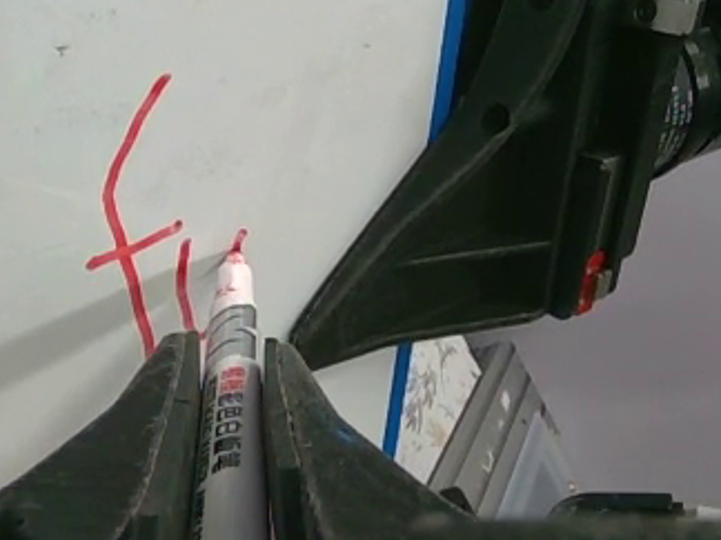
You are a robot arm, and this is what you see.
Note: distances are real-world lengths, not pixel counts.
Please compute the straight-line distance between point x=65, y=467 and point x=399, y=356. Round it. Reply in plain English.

About 0.18 meters apart.

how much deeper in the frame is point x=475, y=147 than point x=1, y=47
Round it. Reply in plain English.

Point x=475, y=147 sits 0.08 meters further back.

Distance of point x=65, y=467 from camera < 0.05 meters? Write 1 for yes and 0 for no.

0

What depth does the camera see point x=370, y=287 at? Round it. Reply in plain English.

0.23 meters, roughly.

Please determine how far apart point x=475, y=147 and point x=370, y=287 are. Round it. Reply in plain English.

approx 0.04 meters

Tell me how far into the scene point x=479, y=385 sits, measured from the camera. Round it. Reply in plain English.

It's about 0.69 meters away.

